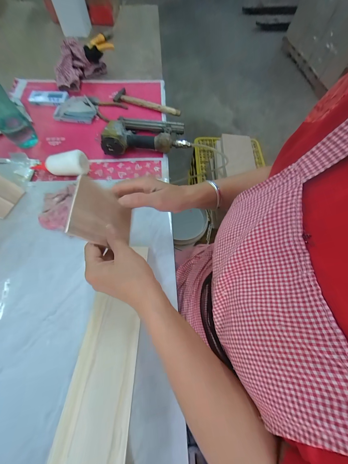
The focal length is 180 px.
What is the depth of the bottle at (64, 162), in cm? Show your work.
Edges: (31, 167), (89, 167)
Actual size across the view ≈ 16.0 cm
Size in pixels = 89 − 31 = 58 px
Distance = focal length × actual size / size in pixels = 180 × 16.0 / 58 = 49.7 cm
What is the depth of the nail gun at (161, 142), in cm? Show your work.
Edges: (100, 138), (184, 132)
Actual size across the view ≈ 25.5 cm
Size in pixels = √((184 − 100)² + (138 − 132)²) = 84 px
Distance = focal length × actual size / size in pixels = 180 × 25.5 / 84 = 54.6 cm
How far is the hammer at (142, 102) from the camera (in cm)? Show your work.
Edges: (114, 95), (180, 111)
Actual size across the view ≈ 24.0 cm
Size in pixels = √((180 − 114)² + (111 − 95)²) = 68 px
Distance = focal length × actual size / size in pixels = 180 × 24.0 / 68 = 63.5 cm
